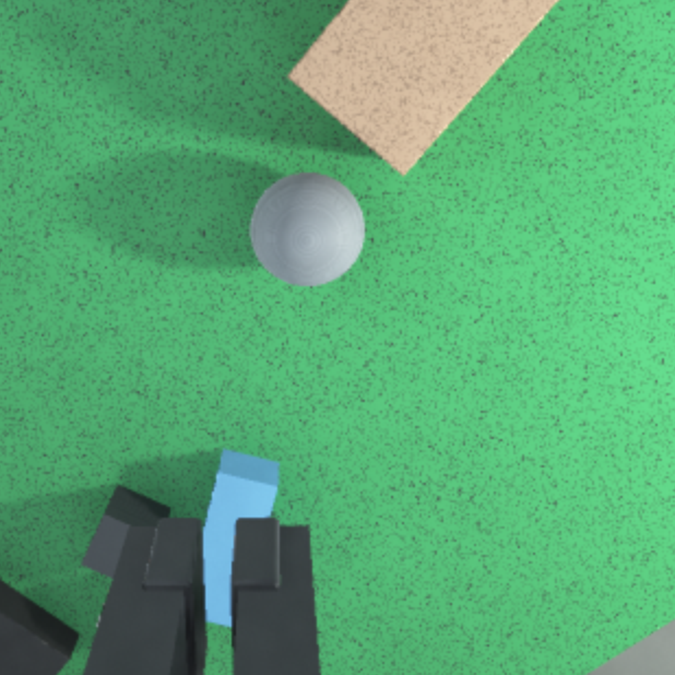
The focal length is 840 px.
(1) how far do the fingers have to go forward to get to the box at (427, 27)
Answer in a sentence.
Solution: Moving straight along its axis, the tool tip reaches the level of the box at (427, 27) after 25.1cm.
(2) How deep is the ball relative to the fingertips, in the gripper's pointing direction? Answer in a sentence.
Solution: The forward offset of the ball from the gripper's fingertips along the gripper's axis is 26.4cm.
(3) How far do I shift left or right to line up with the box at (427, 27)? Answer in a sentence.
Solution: The horizontal offset in the image from the tool tip to the box at (427, 27) is 7.3cm to the right.
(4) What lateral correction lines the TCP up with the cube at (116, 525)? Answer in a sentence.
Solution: Centering the tool tip on the cube at (116, 525) calls for a sideways translation of 7.6cm to the left.
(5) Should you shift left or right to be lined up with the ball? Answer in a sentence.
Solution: To line up with the ball, the gripper must shift right.
